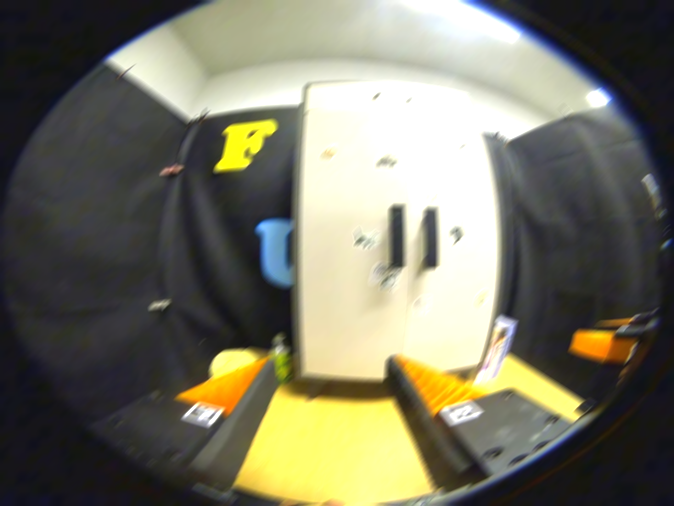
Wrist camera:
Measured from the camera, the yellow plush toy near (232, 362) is 53 centimeters away.
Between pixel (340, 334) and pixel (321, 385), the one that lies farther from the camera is pixel (321, 385).
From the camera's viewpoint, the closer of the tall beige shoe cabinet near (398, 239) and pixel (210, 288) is the tall beige shoe cabinet near (398, 239).
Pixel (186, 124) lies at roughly 86 centimeters from the camera.
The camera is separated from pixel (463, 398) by 7 centimeters.
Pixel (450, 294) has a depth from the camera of 46 centimeters.
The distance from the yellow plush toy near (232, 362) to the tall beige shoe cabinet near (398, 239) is 59 centimeters.
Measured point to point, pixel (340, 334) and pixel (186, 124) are 140 centimeters apart.
